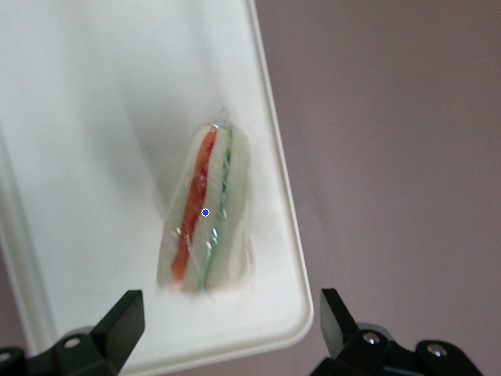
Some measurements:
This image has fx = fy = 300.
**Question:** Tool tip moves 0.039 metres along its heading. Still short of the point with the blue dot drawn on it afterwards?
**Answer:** yes

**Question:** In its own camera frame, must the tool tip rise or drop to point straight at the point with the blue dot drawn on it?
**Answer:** up

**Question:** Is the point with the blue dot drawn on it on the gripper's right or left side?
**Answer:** left

